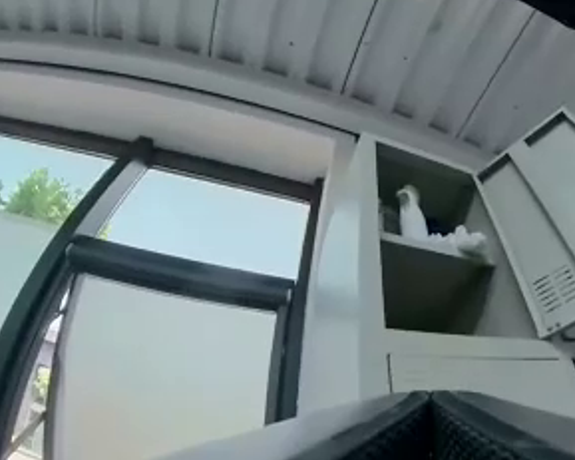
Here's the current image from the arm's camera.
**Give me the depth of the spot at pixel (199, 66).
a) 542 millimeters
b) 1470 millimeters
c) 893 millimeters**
b) 1470 millimeters

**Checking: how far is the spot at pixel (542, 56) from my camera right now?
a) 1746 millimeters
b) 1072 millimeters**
b) 1072 millimeters

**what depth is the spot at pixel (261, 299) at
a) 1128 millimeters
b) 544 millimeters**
a) 1128 millimeters

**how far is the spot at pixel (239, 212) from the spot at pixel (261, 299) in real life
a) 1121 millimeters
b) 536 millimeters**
b) 536 millimeters

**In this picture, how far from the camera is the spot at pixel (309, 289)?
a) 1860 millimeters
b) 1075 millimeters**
b) 1075 millimeters

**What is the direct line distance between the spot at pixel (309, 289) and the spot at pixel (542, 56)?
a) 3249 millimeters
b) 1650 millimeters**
b) 1650 millimeters

